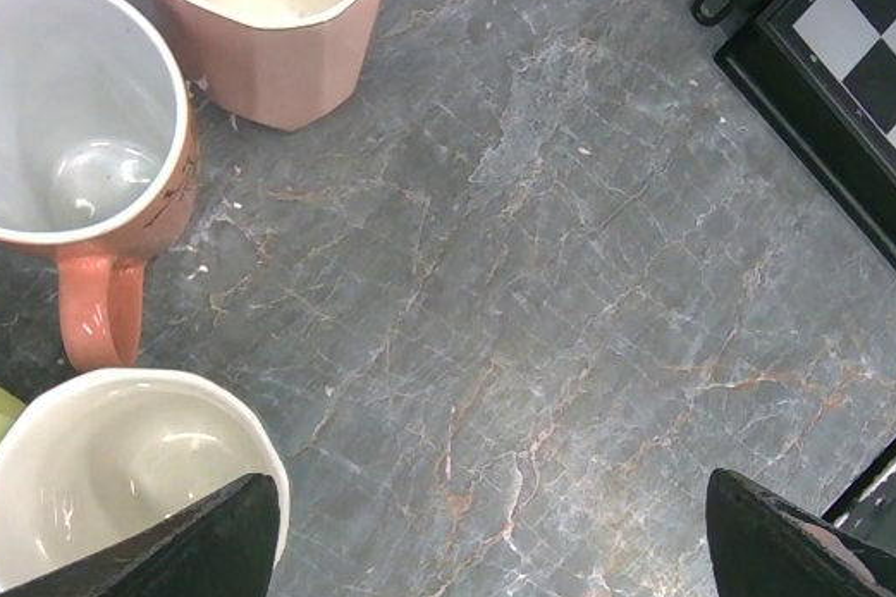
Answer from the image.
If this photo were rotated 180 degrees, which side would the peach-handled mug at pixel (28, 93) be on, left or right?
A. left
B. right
B. right
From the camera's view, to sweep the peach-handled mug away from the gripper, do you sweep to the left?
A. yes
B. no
A. yes
